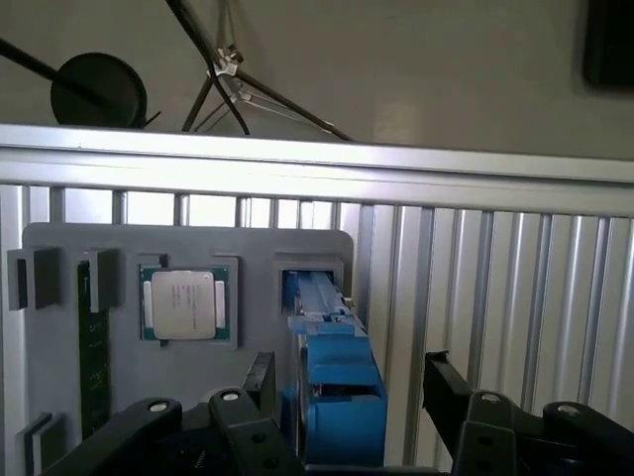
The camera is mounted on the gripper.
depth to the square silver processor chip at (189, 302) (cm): 23.8
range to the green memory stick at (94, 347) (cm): 23.6
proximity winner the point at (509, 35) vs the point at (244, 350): point at (244, 350)
